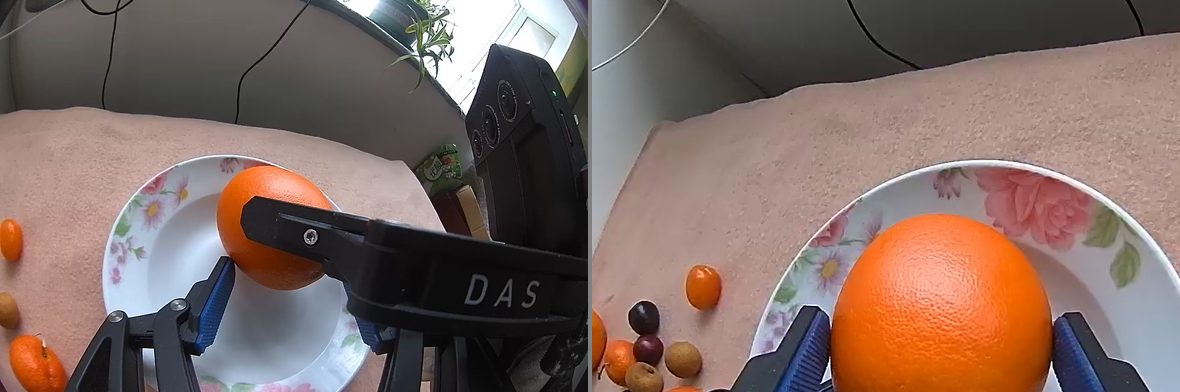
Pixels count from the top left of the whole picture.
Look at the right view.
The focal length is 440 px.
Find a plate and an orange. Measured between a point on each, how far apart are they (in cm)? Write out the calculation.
Plate: pixel (1169, 298), depth ≈ 11.3 cm
Orange: pixel (942, 334), depth ≈ 9.9 cm
Difference across the image ≈ 6.7 cm
Depth difference = 11.3 - 9.9 = 1.4 cm
Total distance = sqrt(difference across the image^2 + depth difference^2) = sqrt(6.7^2 + 1.4^2) = 6.8 cm
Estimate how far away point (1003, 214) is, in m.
0.161
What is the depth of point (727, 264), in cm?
26.6
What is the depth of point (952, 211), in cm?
17.2
